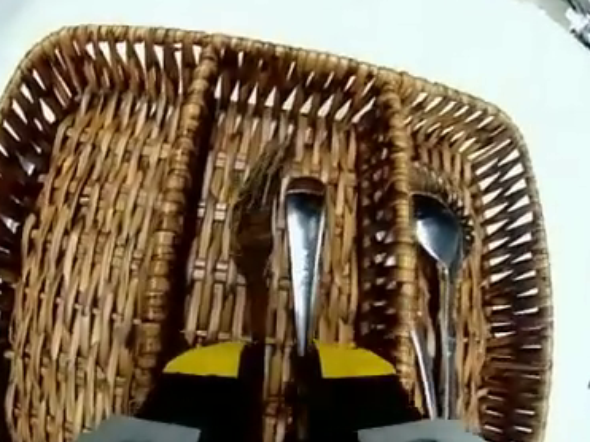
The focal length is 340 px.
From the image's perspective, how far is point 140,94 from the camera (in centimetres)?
15.5

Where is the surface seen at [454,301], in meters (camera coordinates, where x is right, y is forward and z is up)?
(0.083, 0.158, -0.043)

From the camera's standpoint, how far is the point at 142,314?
128 mm

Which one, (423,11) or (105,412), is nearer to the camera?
(105,412)

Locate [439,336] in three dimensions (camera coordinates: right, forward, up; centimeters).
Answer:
(7.2, 15.0, -5.9)

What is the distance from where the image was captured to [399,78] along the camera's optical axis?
141 millimetres

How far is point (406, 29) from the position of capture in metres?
0.233

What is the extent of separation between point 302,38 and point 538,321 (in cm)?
21.9

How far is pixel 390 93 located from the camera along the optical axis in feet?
0.452

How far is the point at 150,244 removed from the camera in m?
0.138

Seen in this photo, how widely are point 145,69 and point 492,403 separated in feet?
0.824

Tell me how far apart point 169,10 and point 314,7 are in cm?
10.8

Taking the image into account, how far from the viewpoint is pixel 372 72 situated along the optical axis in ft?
0.451

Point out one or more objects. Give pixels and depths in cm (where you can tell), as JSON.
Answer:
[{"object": "brown wicker basket", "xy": [89, 236], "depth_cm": 13.2}, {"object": "blurred fork", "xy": [256, 204]}]

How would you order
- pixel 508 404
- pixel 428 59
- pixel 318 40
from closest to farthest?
pixel 508 404
pixel 318 40
pixel 428 59

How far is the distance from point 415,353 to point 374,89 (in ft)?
0.417

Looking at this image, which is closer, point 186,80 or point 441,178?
point 186,80

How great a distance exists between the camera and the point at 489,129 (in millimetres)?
161
